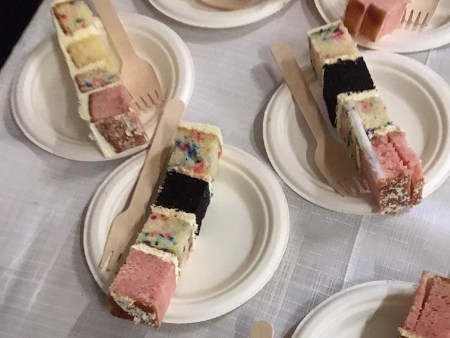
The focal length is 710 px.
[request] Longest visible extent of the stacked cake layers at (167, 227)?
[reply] Roughly 16.8 centimeters at its longest.
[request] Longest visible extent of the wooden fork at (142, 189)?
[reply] Roughly 15.9 centimeters at its longest.
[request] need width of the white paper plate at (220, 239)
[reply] Looks like 17.1 centimeters.
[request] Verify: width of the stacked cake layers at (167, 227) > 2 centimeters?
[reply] yes
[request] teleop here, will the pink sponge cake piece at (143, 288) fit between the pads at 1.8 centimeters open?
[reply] no
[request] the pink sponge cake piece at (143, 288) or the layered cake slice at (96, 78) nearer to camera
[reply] The pink sponge cake piece is closer to the camera.
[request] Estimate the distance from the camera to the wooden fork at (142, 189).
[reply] Approximately 61.4 centimeters.
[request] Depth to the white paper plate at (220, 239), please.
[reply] Depth: 60.2 centimeters.
